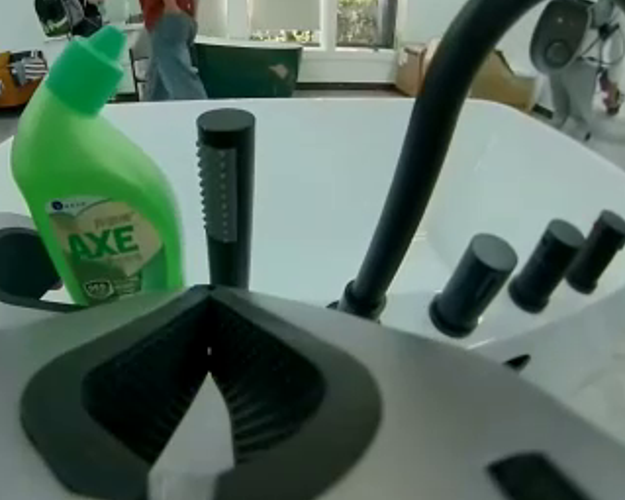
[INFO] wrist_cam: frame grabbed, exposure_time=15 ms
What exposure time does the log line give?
The log line gives an exposure time of 15 ms.
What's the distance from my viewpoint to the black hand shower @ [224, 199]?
0.135 m
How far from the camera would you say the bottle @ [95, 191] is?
0.110 m
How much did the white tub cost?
Can't tell from the photo.
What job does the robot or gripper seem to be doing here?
It may be handling or placing a bottle of cleaner at the edge of a bathtub, though the photo doesn't make it certain.
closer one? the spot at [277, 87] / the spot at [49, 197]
The spot at [49, 197]
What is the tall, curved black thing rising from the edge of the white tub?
It looks like the spout of a bathtub faucet.
